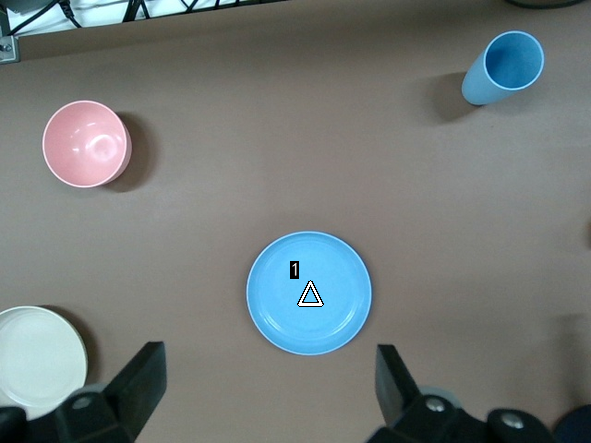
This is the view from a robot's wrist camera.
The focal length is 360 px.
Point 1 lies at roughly 23 inches from the camera.
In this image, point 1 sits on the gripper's right.
